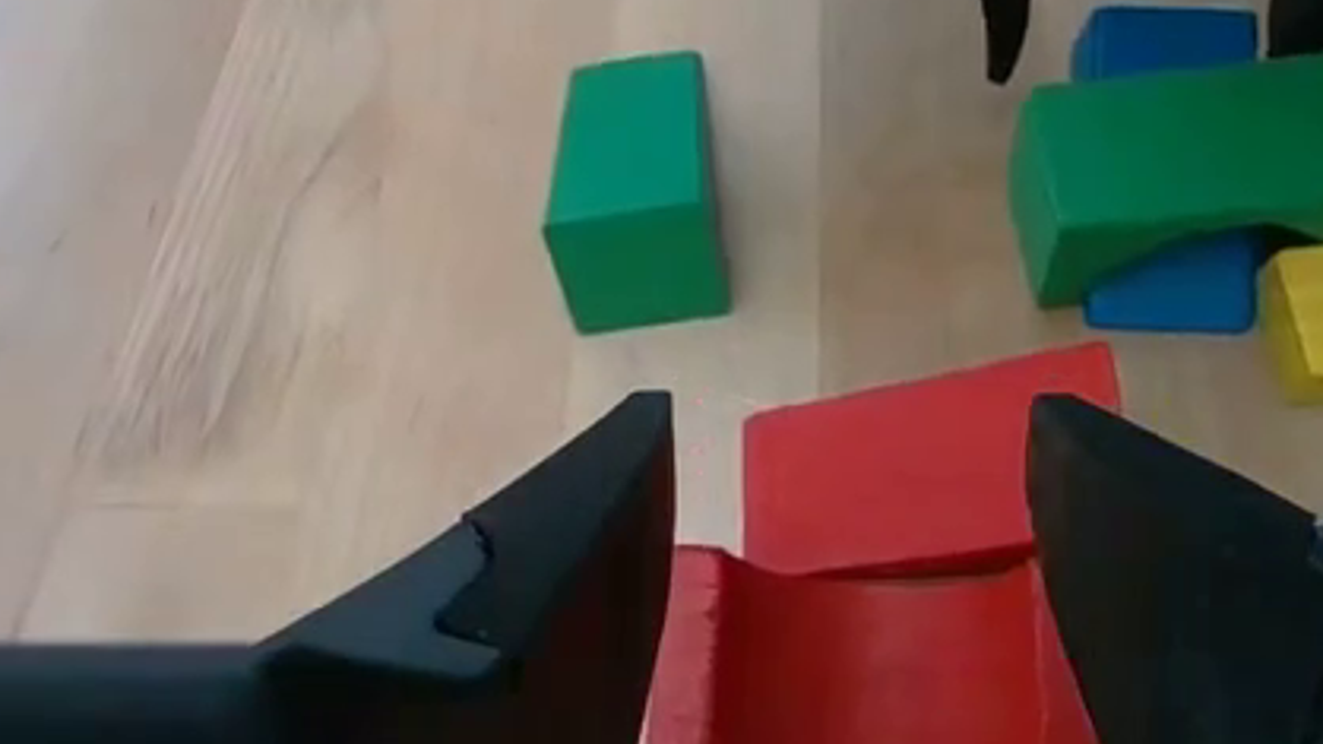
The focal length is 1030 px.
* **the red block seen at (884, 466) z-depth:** 16.6cm
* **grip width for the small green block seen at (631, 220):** 2.9cm
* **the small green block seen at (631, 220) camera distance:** 18.0cm
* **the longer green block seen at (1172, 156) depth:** 16.9cm
